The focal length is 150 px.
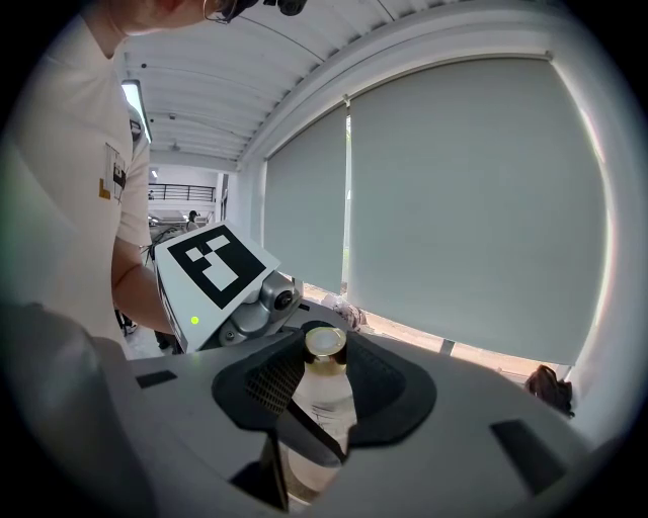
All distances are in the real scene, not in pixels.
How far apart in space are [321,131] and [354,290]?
66.40 inches

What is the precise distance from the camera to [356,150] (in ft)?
3.646

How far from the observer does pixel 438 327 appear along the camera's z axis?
2.568 feet

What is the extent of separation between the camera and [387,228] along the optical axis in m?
1.010

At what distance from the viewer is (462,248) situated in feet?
2.244

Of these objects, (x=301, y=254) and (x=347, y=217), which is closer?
(x=347, y=217)

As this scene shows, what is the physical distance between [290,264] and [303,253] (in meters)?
0.339

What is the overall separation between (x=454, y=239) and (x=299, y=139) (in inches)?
79.69

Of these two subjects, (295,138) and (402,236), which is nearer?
(402,236)

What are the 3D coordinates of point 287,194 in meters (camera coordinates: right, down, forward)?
(-0.512, -0.842, 1.914)

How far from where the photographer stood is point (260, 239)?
8.447 feet

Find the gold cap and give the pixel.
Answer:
(324, 342)

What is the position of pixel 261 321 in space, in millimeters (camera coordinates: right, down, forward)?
(-49, 49, 108)

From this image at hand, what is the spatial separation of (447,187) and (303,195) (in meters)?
1.395

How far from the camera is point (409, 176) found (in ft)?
2.801

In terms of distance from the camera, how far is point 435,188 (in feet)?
2.465

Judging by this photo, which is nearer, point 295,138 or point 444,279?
point 444,279

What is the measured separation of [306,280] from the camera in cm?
173.2
